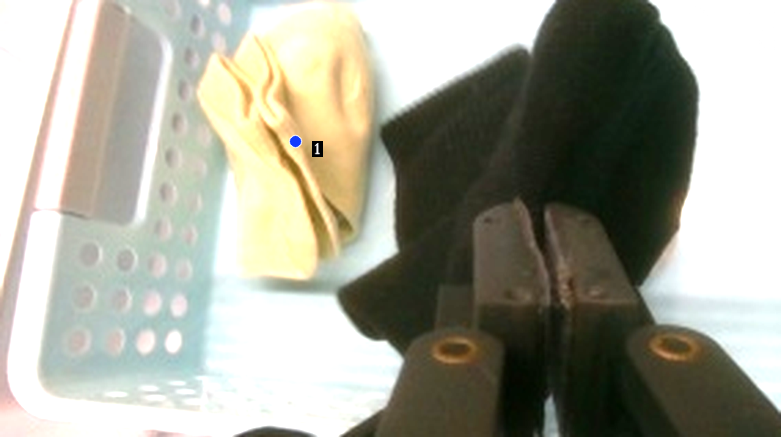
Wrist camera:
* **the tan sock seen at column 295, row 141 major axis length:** 10 cm
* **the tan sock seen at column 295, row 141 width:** 6 cm
